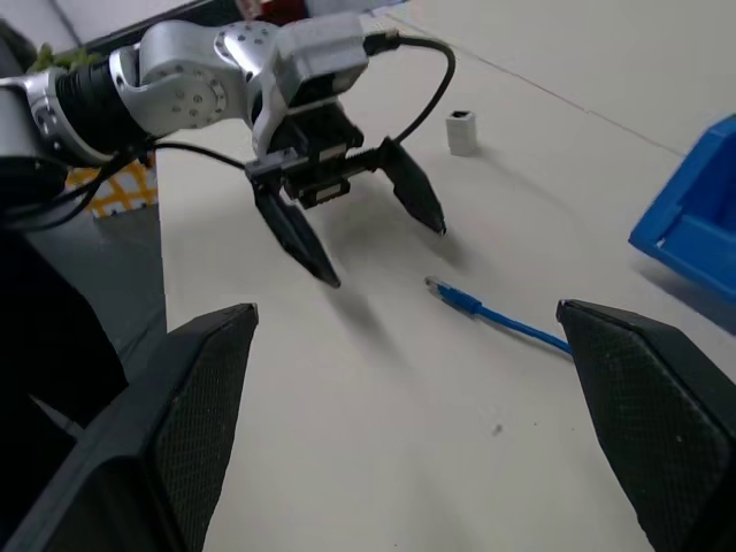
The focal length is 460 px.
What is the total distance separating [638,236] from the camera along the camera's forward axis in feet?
0.765

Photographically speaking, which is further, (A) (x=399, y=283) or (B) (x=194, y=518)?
(A) (x=399, y=283)

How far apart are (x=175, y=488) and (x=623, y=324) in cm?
7.7

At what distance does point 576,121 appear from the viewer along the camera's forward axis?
1.256ft

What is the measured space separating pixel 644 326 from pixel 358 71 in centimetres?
20.6

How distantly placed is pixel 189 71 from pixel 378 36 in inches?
5.14

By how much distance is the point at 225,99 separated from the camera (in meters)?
0.314

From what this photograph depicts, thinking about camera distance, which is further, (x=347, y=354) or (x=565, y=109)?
(x=565, y=109)

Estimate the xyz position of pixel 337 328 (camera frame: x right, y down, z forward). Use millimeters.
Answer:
(-15, 34, 293)

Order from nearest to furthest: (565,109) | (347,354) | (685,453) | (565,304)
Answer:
(685,453) < (565,304) < (347,354) < (565,109)

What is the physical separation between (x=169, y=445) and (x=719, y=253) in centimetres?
24.6

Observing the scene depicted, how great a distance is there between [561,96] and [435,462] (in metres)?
0.358

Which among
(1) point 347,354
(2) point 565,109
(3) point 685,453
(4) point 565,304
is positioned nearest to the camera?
(3) point 685,453

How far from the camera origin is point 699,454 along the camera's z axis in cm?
6.0

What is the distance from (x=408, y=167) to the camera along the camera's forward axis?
296 mm

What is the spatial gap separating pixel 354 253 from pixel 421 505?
7.11 inches

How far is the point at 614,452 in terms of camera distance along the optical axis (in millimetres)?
80

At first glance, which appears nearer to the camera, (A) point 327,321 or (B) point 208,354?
(B) point 208,354

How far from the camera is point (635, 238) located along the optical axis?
0.234m

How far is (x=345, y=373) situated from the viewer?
0.878 feet

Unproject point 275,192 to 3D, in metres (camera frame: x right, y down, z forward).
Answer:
(-0.053, -0.052, 0.283)

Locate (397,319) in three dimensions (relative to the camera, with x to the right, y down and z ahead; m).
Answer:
(0.023, 0.027, 0.286)

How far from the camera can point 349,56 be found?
0.753 ft
